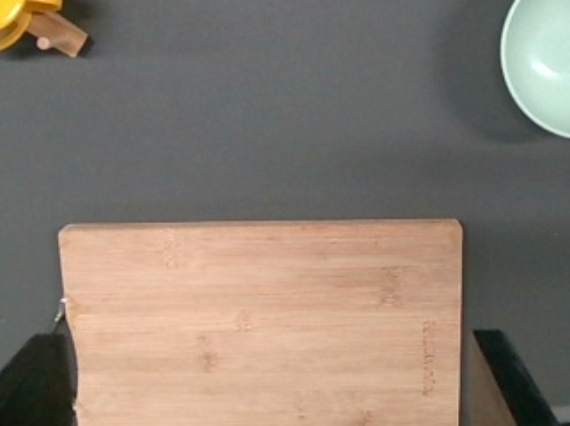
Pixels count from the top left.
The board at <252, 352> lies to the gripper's left.
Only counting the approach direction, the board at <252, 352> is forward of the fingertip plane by 40 cm.
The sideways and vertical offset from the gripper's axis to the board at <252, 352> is 4 cm left and 17 cm down.
